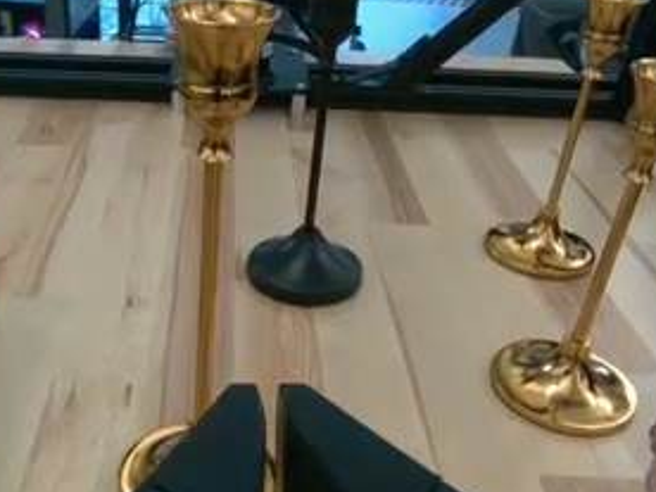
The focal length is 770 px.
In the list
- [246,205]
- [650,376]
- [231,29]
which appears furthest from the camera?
[246,205]

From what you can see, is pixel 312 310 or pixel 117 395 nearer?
pixel 117 395

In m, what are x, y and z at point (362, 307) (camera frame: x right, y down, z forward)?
(0.018, 0.036, 0.456)

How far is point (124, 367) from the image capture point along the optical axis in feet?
1.25

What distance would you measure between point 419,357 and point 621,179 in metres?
0.32

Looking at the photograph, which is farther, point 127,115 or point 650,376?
point 127,115

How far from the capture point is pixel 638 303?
49.4 centimetres

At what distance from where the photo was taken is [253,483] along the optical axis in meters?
0.07

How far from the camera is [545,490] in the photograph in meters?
0.35

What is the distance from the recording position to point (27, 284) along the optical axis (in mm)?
435

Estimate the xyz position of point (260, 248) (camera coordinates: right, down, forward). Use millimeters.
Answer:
(-44, 2, 479)

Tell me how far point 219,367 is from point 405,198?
0.808 feet

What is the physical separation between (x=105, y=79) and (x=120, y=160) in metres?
0.15

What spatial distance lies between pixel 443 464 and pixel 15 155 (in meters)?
0.42

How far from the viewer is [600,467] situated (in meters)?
0.37

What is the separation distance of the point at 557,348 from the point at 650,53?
1.481 feet

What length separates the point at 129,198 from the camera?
54.4cm

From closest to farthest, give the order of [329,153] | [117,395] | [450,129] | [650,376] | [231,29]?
1. [231,29]
2. [117,395]
3. [650,376]
4. [329,153]
5. [450,129]

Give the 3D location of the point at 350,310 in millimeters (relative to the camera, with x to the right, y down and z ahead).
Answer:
(11, 38, 452)

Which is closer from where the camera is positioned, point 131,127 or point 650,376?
point 650,376

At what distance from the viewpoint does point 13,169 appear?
568mm

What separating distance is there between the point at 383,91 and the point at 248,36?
53.7 centimetres

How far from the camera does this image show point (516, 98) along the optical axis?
0.77m
